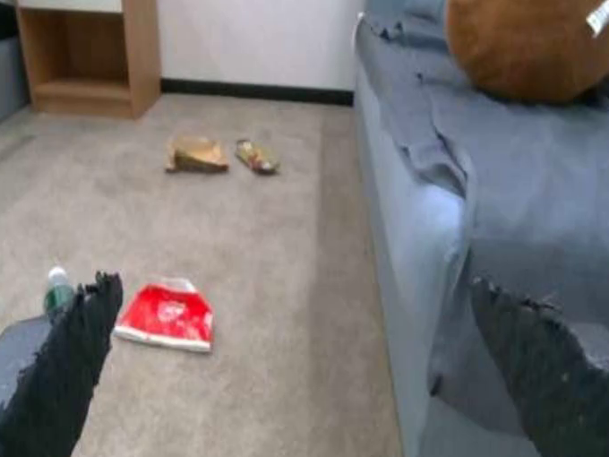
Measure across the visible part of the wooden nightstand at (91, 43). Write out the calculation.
True size ≈ 49.6 cm
Opposite edges: (21, 43), (158, 43)
Size in the image = 158 - 21 = 137 px
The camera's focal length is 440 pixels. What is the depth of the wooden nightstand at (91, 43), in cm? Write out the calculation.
Distance from the camera = focal length * true size / size in the image = 440 * 49.6 / 137 = 159.3 cm
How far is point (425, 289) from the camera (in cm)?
43.9
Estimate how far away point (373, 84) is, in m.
0.89
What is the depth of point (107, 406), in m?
0.66
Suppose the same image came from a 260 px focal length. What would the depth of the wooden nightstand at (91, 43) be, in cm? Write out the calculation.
Distance from the camera = focal length * true size / size in the image = 260 * 49.6 / 137 = 94.1 cm
